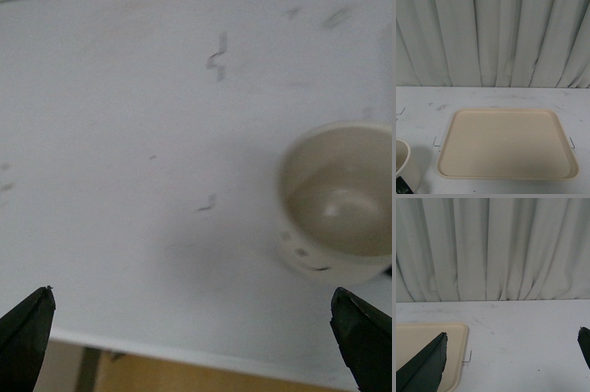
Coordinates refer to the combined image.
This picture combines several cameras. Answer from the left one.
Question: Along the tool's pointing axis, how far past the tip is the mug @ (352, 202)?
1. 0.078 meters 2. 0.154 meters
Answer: 2.

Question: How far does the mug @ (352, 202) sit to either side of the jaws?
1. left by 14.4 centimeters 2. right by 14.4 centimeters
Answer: 2.

